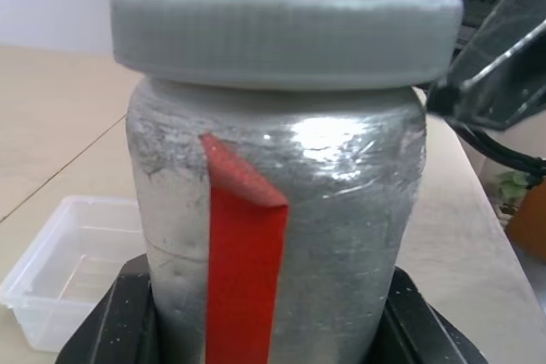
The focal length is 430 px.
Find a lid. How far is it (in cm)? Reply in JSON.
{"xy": [268, 38], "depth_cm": 5.0}
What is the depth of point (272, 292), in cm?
5.9
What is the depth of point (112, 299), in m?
0.07
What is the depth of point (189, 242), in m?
0.06
